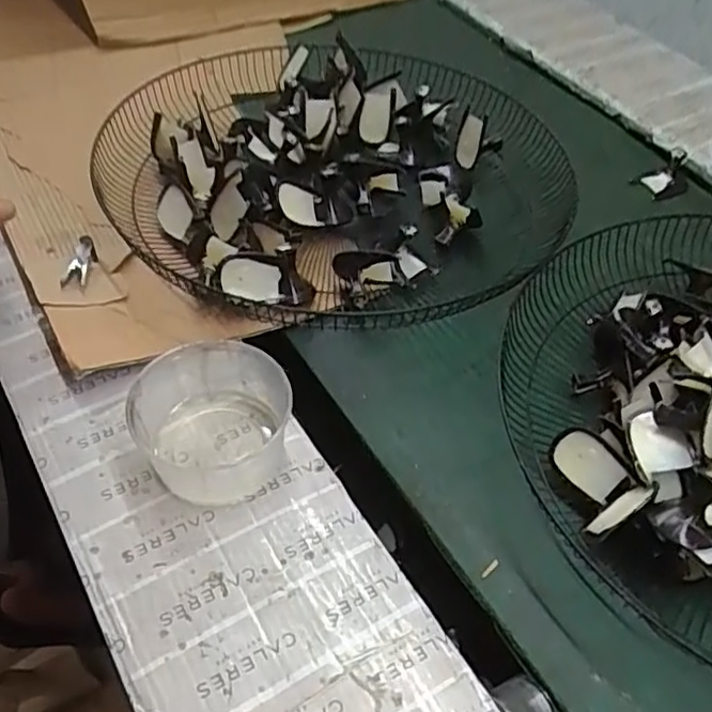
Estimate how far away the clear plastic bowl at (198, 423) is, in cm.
51.4
